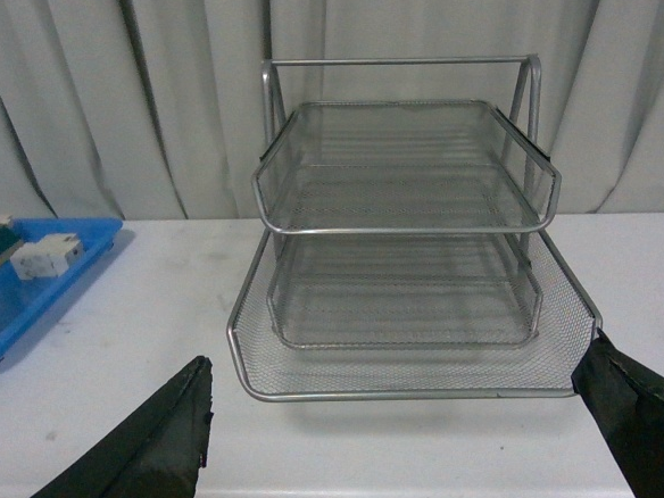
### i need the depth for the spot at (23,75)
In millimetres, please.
604 mm

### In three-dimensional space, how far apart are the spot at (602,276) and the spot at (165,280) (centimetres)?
56.0 cm

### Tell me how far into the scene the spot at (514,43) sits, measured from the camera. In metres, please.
0.567 m

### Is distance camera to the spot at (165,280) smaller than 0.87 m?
yes

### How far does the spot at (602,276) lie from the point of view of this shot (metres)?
0.564 m

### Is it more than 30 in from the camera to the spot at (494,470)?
no

